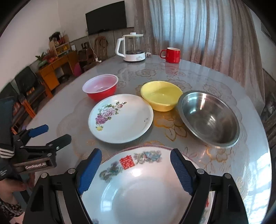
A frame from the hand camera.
I'd like to know the distance between point (80, 176) and the red-character plate seen at (138, 189). Measure in cm. Number only. 12.5
Quick one: depth of point (101, 102)? Measure in cm. Number only. 27.2
What's the depth of the red-character plate seen at (138, 189) in this frame? Measure in cm. Number only. 15.4
Assess if point (187, 95) is at a larger distance from the camera than point (80, 176). (Y/N) Y.
Please determine how far apart point (93, 86) and point (101, 102) are. Measure in cm. Number only. 10.5
camera to point (164, 106) distance pls
Measure in cm. Number only. 24.1
